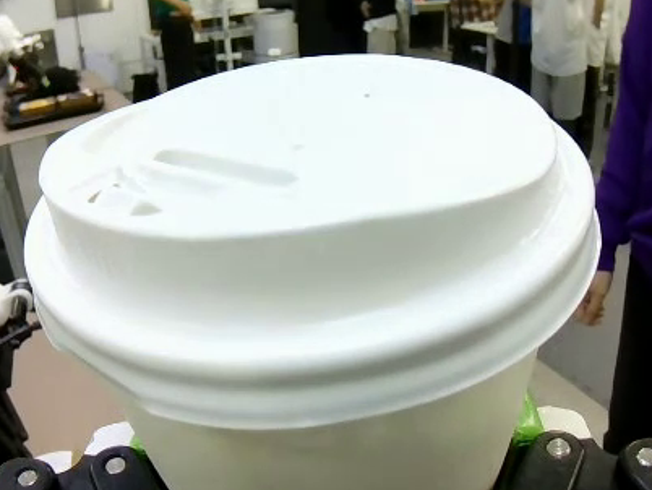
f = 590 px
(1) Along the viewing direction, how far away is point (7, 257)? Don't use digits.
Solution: Eight feet.
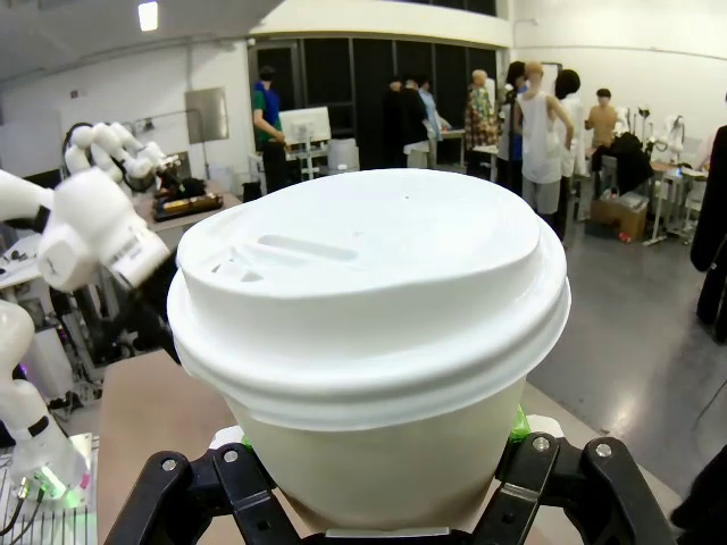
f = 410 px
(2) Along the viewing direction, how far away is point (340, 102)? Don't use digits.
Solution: Twenty feet.
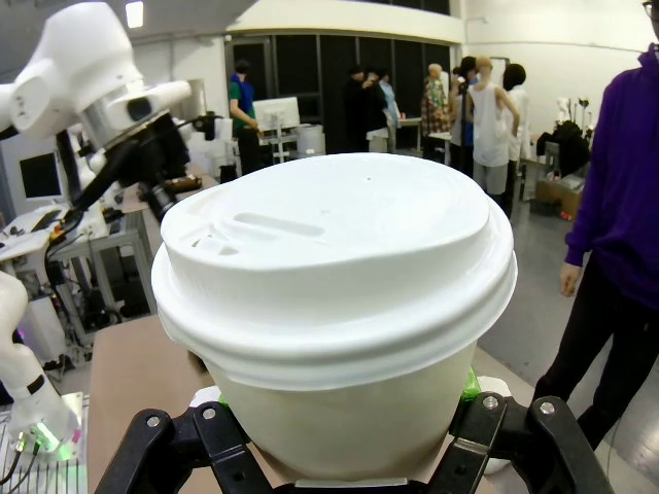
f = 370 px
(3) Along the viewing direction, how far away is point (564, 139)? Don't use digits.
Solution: Twelve feet.
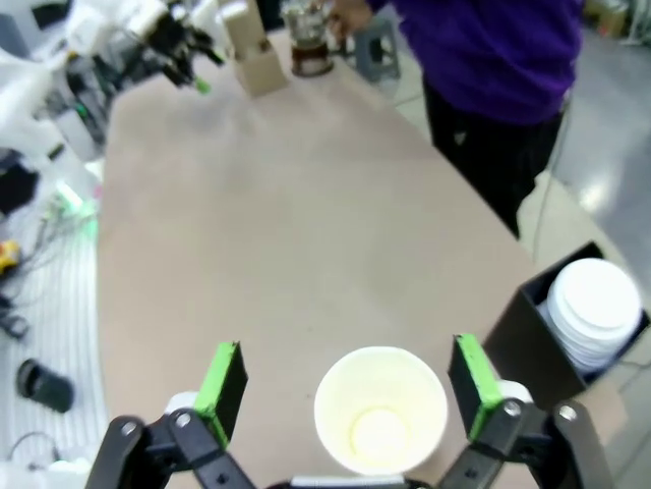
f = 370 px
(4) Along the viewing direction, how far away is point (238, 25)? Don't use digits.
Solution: Two feet.
